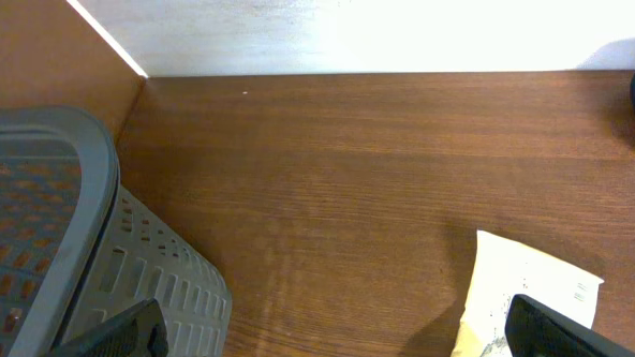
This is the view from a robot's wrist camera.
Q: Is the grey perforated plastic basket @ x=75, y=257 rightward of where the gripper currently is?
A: No.
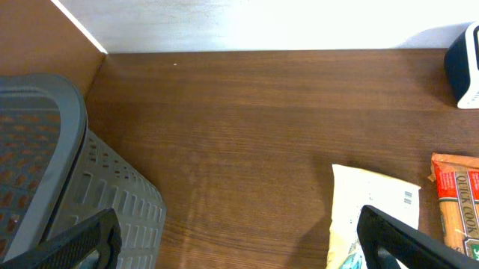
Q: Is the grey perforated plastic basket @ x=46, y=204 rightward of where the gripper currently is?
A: No.
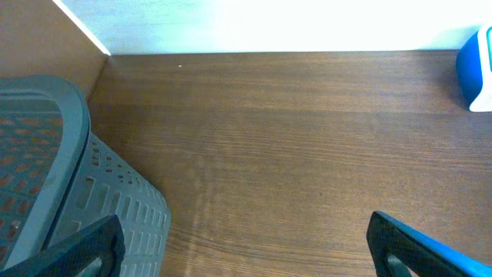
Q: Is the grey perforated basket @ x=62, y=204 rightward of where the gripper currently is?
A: No.
